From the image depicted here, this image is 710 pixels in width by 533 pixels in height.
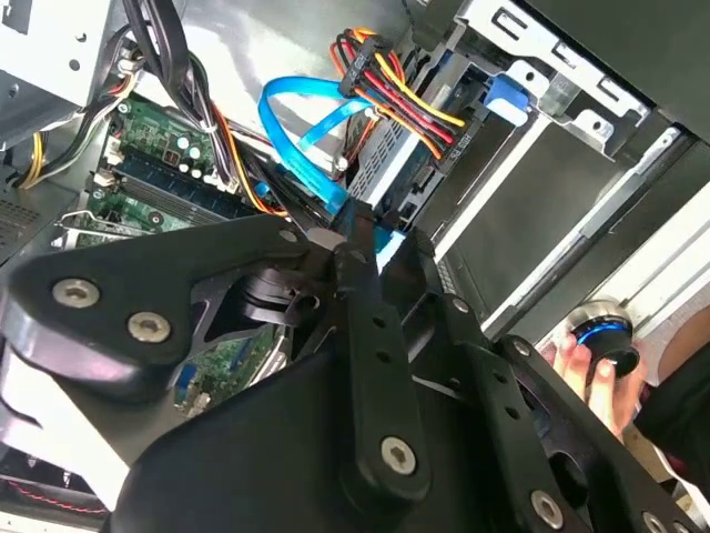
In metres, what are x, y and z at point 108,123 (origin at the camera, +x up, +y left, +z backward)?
(0.097, 0.169, -0.301)

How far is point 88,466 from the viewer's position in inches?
2.48

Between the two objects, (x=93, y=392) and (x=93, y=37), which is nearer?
(x=93, y=392)

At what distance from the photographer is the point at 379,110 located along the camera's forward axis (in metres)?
0.172

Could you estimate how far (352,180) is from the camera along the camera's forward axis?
0.253 metres

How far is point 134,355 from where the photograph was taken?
0.062m

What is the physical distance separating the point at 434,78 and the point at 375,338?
146 millimetres

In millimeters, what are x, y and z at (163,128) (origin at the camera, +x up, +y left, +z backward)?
(94, 131, -303)

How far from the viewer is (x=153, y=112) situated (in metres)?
0.297

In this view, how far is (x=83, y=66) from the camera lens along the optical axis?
0.148 m

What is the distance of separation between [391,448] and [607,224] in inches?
6.30

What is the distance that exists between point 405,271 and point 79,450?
98mm

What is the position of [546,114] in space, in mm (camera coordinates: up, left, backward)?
(58, -75, -170)

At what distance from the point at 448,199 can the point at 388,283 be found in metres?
0.067

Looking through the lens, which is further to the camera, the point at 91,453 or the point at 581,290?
the point at 581,290

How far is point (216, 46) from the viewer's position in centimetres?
29.1

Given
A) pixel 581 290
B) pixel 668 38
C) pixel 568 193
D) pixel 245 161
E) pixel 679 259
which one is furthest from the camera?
pixel 679 259

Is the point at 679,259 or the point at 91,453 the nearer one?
the point at 91,453

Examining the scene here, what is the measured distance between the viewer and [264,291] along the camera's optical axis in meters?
0.104

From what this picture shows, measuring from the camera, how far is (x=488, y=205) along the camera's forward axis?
0.301m

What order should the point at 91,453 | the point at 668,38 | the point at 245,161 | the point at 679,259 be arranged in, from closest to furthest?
the point at 91,453, the point at 668,38, the point at 245,161, the point at 679,259

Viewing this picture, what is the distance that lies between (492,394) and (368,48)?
0.129 metres

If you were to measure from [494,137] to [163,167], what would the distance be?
23.6 centimetres
